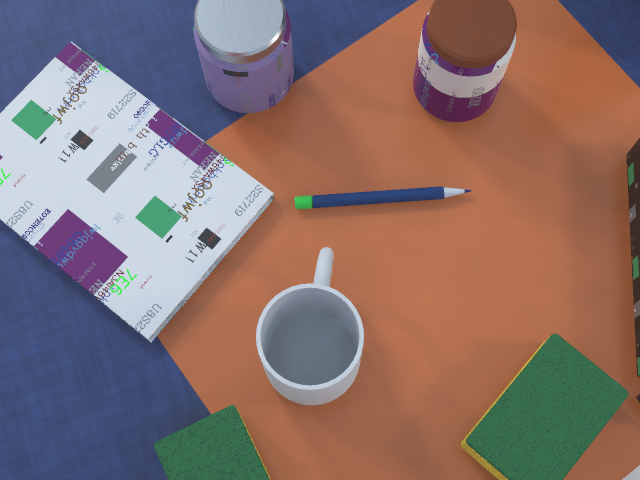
> More than 130 centimetres between the camera and the jar at (463,57)? Write 1 for yes and 0 for no.
0
> From the camera, how far is the book at (119,190)? [cm]
~74.8 centimetres
> How far is the mug at (311,339) from where the picture was taken? [cm]
~72.0 centimetres
> How far does point (14,388) lie from the point of view of this shot? [cm]
~71.5 centimetres
> What's the range from the camera to point (68,77)? [cm]
~77.9 centimetres
> What's the straight distance from the mug at (311,339) over to the jar at (463,57)? [cm]
~23.7 centimetres
